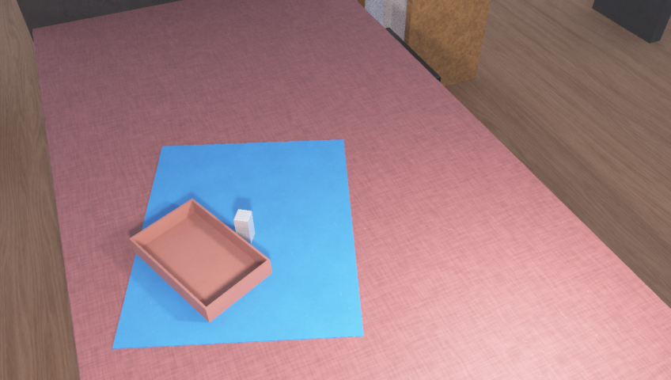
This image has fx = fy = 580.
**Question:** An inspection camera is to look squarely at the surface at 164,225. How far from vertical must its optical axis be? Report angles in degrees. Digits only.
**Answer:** 90

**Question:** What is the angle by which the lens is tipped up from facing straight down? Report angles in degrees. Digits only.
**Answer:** 46

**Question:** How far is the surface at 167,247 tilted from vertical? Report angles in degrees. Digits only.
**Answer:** 90

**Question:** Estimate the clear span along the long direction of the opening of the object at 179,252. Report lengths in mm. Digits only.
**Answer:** 235

